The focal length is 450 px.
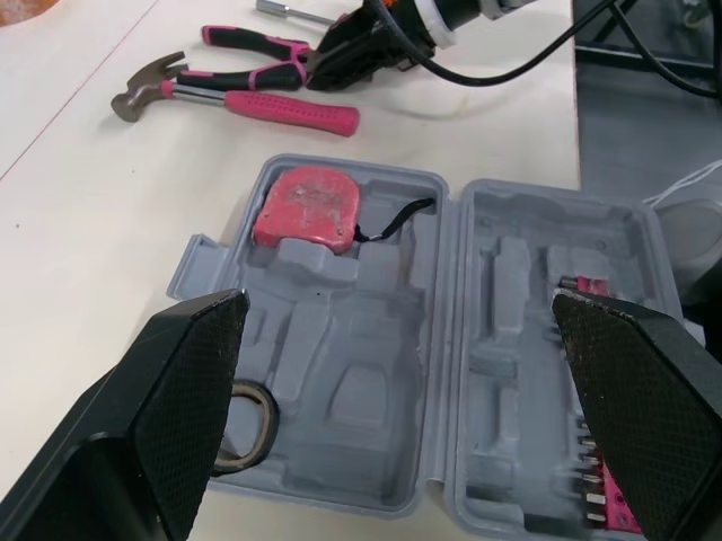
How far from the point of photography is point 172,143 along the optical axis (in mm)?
324

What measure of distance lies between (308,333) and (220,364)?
0.153m

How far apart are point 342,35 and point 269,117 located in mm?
79

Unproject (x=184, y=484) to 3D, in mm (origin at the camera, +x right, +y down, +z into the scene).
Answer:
(-28, 33, 68)

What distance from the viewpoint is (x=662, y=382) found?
0.065m

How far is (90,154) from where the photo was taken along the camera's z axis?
318 mm

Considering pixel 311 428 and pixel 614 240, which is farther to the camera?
pixel 614 240

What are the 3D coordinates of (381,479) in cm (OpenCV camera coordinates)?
(0.9, 9.5, 19.9)

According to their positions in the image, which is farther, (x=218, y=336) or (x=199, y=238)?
(x=199, y=238)

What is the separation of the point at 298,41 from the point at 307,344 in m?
0.275

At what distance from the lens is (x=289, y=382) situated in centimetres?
22.1

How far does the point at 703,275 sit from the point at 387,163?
263mm

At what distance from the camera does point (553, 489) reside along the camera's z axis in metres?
0.202

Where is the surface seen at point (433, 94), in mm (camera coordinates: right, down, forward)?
(57, -141, 358)

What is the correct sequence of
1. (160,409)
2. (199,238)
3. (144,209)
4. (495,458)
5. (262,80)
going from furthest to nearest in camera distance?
1. (262,80)
2. (144,209)
3. (199,238)
4. (495,458)
5. (160,409)

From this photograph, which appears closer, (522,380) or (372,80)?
(522,380)

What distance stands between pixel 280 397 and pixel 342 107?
217 millimetres

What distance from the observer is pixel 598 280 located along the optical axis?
24.6 centimetres

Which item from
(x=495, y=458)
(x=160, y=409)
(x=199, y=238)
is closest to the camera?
(x=160, y=409)

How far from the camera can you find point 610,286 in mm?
247

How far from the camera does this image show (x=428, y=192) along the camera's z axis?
285 mm

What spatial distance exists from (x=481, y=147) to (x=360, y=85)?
0.371ft

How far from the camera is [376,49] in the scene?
31.1 centimetres
